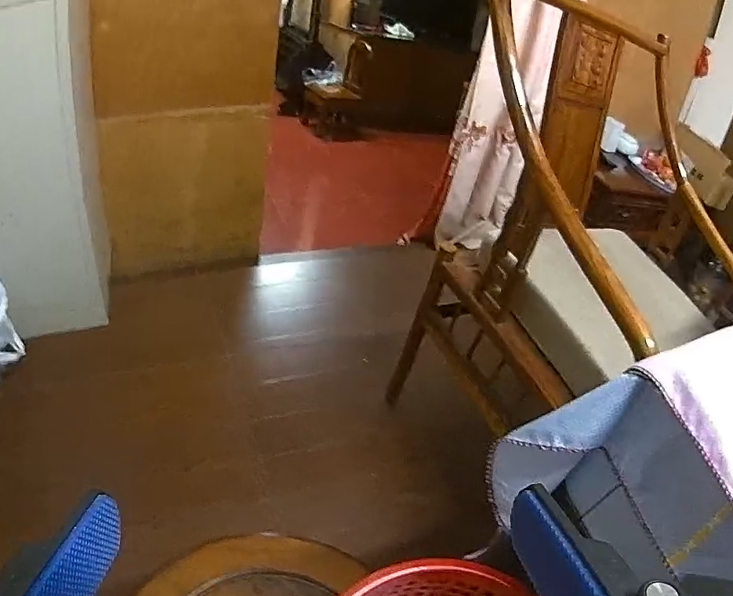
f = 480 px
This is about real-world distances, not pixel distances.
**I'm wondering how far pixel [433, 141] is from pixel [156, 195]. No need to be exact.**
2.3 m

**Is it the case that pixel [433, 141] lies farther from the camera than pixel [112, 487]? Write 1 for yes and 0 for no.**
1

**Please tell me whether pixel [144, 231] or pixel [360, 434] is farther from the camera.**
pixel [144, 231]

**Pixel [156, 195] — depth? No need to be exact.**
1.4 m

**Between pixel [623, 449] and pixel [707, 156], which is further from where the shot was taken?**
pixel [707, 156]

